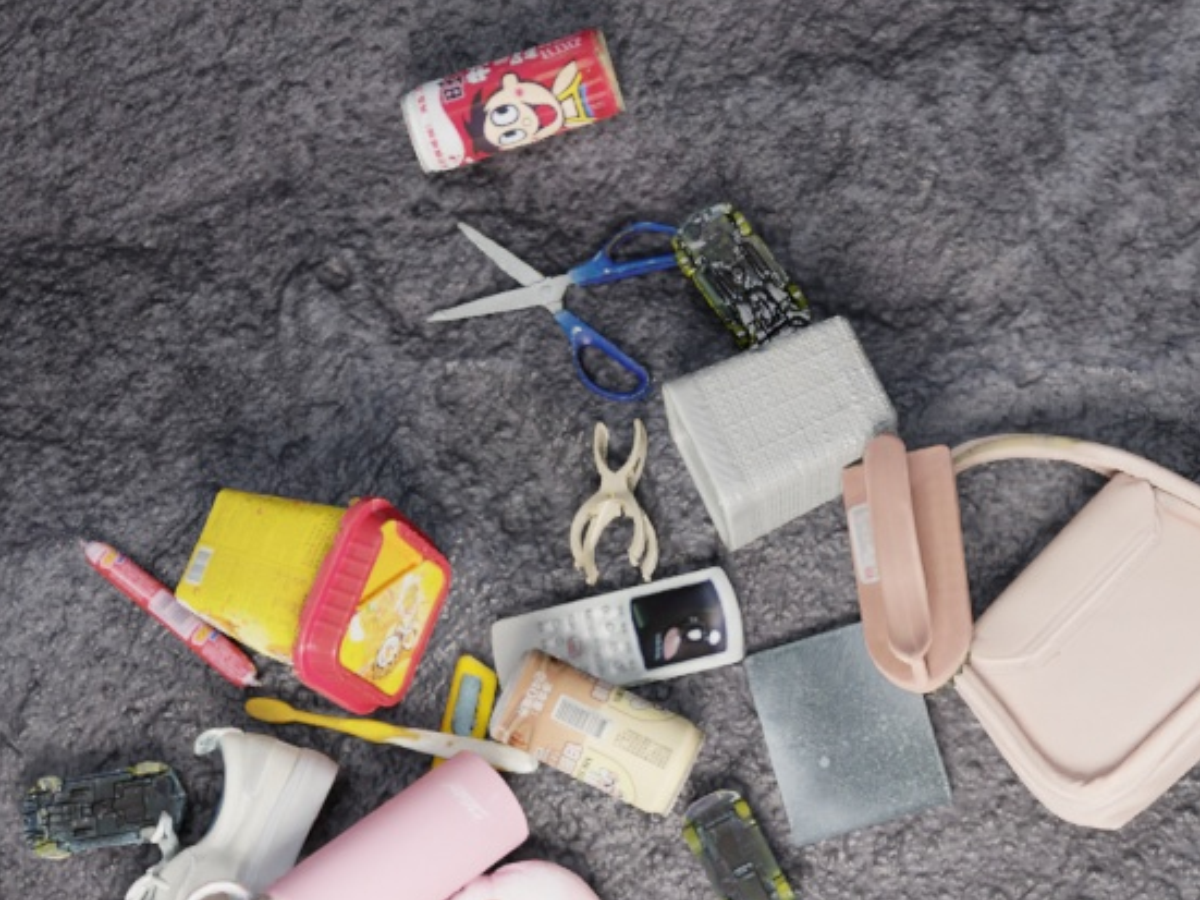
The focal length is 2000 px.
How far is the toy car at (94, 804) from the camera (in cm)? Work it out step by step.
Edge pixels: (22, 813), (187, 807)
True span parallel to the image plane ≈ 10.0 cm
Apparent span = √((187 - 22)² + (813 - 807)²) = 165 px
Distance = focal length × true span / apparent span = 2000 × 10.0 / 165 = 121.2 cm
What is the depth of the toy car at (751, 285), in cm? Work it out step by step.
Edge pixels: (691, 213), (781, 332)
True span parallel to the image plane ≈ 9.1 cm
Apparent span = √((781 - 691)² + (332 - 213)²) = 149 px
Distance = focal length × true span / apparent span = 2000 × 9.1 / 149 = 122.1 cm
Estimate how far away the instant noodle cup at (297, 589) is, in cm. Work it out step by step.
Edge pixels: (205, 522), (431, 636)
True span parallel to the image plane ≈ 15.1 cm
Apparent span = √((431 - 205)² + (636 - 522)²) = 253 px
Distance = focal length × true span / apparent span = 2000 × 15.1 / 253 = 119.4 cm
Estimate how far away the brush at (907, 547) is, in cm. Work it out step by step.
Edge pixels: (891, 434), (928, 692)
True span parallel to the image plane ≈ 14.4 cm
Apparent span = √((928 - 891)² + (692 - 434)²) = 261 px
Distance = focal length × true span / apparent span = 2000 × 14.4 / 261 = 110.3 cm
